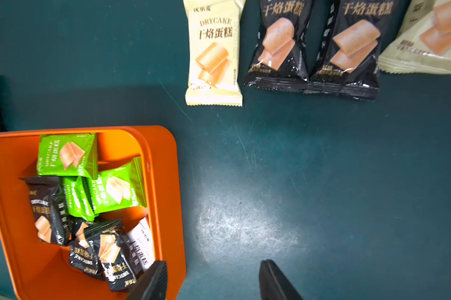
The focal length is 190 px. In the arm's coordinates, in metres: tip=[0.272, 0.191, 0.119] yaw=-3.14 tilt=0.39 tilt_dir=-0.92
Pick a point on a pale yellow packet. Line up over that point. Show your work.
Pale yellow packet: at (213, 15)
Where the gripper would land: (230, 202)
Gap right in the picture ≈ -0.018 m
Gap up in the picture ≈ 0.161 m
Picture right, in the arm's axes = (cos(yaw), sin(yaw)) = (cos(-3.14), sin(-3.14)) = (-1.000, -0.002)
Picture up, in the arm's axes = (-sin(yaw), cos(yaw)) = (0.002, -1.000)
Move = gap right · picture right + gap up · picture up = -0.018 · (-1.000, -0.002) + 0.161 · (0.002, -1.000) = (0.018, -0.161) m
Goal = tip + move = (0.272, 0.191) + (0.018, -0.161) = (0.290, 0.030) m
Length of the move = √(0.018² + (-0.161)²) = 0.162 m
Lined up before moving (within 0.02 m)? 0.162 ≥ 0.02, so no
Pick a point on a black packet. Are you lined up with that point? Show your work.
Black packet: at (331, 80)
Where the gripper would land: (230, 202)
Gap right in the picture ≈ 0.079 m
Gap up in the picture ≈ 0.107 m
Picture right, in the arm's axes = (cos(yaw), sin(yaw)) = (cos(-3.14), sin(-3.14)) = (-1.000, -0.002)
Picture up, in the arm's axes = (-sin(yaw), cos(yaw)) = (0.002, -1.000)
Move = gap right · picture right + gap up · picture up = 0.079 · (-1.000, -0.002) + 0.107 · (0.002, -1.000) = (-0.079, -0.107) m
Goal = tip + move = (0.272, 0.191) + (-0.079, -0.107) = (0.193, 0.084) m
Length of the move = √((-0.079)² + (-0.107)²) = 0.133 m
Lined up (within 0.02 m)? 0.133 ≥ 0.02, so no
